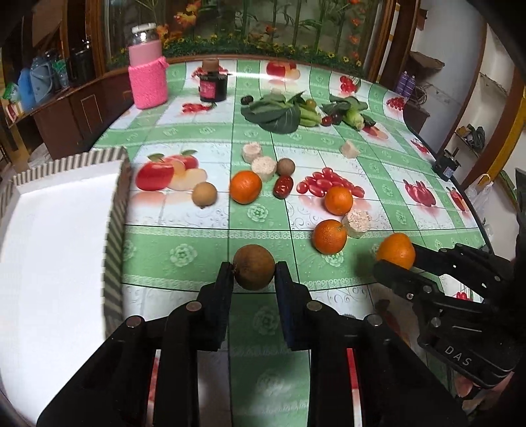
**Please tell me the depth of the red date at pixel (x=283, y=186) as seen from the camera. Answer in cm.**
Around 20.5 cm.

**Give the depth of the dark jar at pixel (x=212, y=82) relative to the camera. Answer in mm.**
Somewhere near 324 mm.

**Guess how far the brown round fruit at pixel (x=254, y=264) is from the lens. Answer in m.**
It's 0.110 m away.

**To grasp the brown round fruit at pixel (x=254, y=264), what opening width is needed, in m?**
0.024 m

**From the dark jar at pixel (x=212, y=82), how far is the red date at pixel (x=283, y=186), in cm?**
Around 27.8 cm, point to point.

